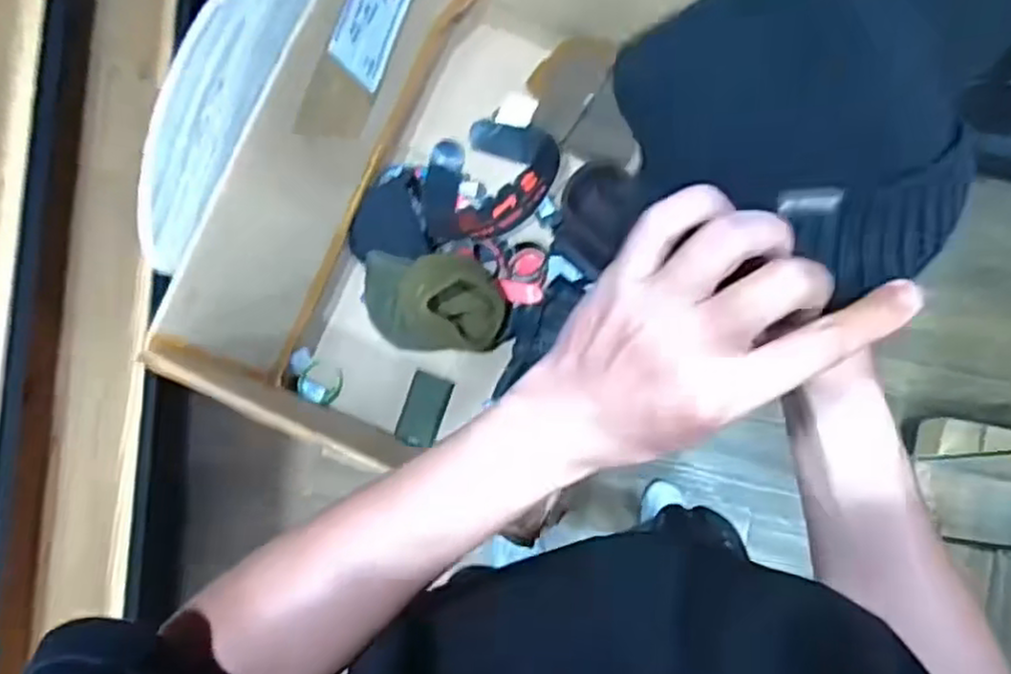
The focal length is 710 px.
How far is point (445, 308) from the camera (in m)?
0.998
